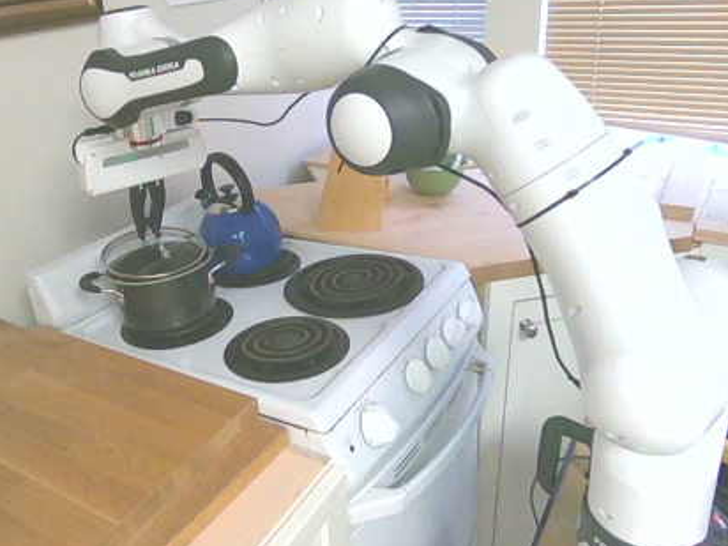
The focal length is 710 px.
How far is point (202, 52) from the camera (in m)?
0.765
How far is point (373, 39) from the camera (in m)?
0.686
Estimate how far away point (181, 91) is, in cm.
79.9
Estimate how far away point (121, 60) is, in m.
0.837
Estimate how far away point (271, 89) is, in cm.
78.4
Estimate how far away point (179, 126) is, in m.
1.052
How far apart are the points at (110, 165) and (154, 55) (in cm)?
26.8
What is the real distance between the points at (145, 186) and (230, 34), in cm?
39.4
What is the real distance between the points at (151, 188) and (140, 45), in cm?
25.3
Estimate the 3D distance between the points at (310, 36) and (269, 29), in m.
0.056
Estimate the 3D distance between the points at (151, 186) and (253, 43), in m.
0.396
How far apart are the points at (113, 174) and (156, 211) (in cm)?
10.1
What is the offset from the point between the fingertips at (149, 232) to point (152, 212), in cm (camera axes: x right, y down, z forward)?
1.0, -3.0, -2.4
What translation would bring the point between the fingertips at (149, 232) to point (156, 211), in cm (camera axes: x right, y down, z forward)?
1.5, -3.3, -2.2
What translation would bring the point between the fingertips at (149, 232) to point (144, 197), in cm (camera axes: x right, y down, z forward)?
0.0, -5.3, -4.4
